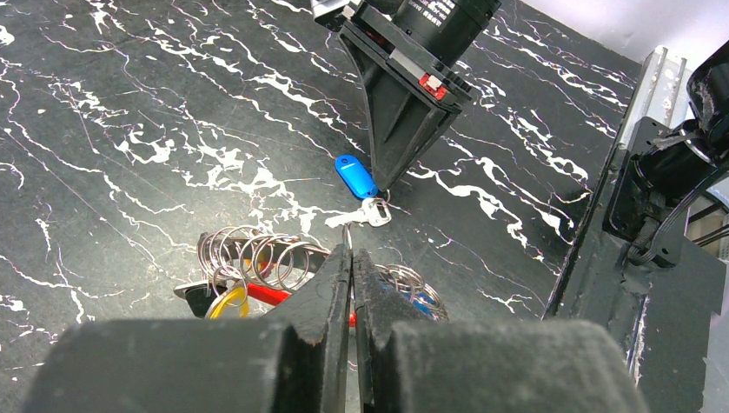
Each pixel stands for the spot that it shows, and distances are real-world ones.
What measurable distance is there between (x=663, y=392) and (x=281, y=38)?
45.9 centimetres

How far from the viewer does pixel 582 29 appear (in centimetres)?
58.1

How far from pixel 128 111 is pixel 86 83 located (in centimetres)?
4.9

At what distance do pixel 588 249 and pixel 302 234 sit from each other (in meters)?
0.255

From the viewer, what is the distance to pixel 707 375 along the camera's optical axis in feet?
0.959

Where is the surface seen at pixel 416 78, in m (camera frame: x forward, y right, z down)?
(0.250, 0.034, -0.085)

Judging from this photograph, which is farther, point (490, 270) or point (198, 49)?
point (198, 49)

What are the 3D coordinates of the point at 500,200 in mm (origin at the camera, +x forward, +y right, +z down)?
(344, 124, -5)

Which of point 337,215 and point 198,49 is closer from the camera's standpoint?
point 337,215

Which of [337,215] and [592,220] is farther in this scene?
[592,220]

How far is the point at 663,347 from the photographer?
29.7 centimetres

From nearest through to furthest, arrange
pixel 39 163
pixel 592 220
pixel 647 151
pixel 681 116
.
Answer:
pixel 39 163
pixel 592 220
pixel 647 151
pixel 681 116

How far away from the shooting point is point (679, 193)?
0.368m

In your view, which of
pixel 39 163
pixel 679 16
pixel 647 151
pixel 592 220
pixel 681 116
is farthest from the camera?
pixel 679 16

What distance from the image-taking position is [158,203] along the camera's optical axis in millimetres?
273

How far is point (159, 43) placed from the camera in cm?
36.0

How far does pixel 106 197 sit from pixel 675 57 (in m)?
0.733

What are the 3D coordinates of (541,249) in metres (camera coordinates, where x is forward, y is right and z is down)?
(0.324, 0.152, 0.037)

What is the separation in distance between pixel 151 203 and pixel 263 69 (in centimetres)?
17.5

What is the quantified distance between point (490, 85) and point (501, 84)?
0.017 m

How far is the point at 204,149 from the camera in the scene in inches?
12.06

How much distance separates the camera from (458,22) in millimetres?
251

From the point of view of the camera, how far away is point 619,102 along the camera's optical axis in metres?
0.471
